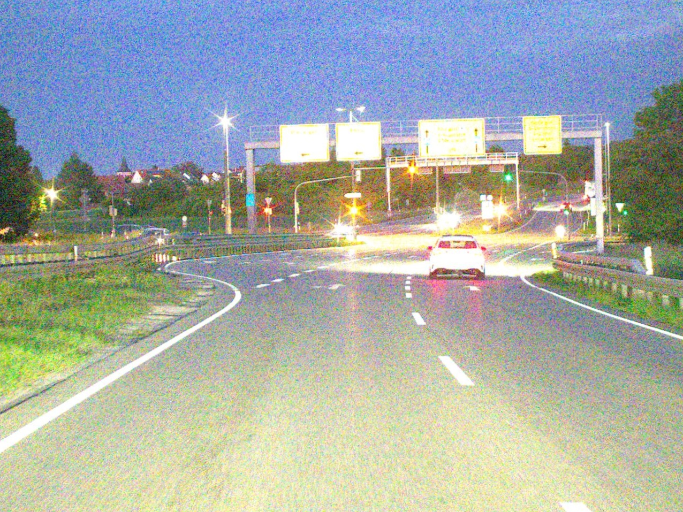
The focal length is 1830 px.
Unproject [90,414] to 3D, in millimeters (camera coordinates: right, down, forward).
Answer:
(-2038, 1279, 14902)

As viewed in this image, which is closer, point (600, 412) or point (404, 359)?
point (600, 412)

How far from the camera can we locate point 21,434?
1354cm

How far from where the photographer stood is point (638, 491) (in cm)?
1043

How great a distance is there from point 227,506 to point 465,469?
2106 millimetres

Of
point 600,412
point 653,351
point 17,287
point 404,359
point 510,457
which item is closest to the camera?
point 510,457

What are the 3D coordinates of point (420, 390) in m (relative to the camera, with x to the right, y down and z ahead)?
(0.73, 1.24, 16.98)

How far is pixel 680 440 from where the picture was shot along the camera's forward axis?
12.9 m

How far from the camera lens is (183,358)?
21.3 meters

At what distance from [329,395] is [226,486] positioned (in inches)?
230

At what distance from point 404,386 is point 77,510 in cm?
786

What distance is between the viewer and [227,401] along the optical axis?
16024 mm

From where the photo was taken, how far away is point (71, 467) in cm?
1160

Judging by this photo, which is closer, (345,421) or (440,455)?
(440,455)

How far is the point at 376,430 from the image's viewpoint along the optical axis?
1361 centimetres

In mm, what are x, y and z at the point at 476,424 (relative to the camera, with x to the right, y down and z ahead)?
(1030, 1276, 13995)

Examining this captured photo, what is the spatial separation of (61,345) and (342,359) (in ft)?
11.7

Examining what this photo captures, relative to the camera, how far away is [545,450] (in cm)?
1232

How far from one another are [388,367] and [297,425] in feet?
18.8

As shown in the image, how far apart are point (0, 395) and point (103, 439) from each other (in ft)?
11.8

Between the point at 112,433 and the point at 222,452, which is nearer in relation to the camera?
the point at 222,452

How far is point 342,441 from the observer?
13.0m

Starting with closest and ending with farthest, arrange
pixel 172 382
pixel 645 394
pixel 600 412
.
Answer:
pixel 600 412 → pixel 645 394 → pixel 172 382
